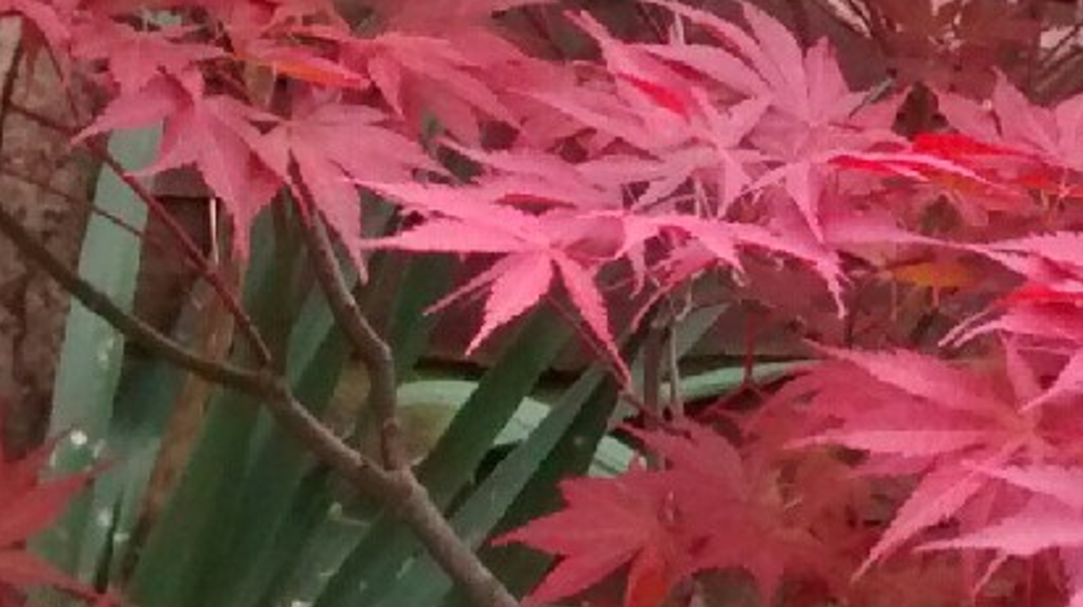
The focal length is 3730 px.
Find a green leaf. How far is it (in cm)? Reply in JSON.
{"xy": [98, 345], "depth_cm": 188.1}
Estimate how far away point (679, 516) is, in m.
1.387
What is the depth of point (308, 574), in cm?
193.7
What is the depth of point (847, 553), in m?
1.378
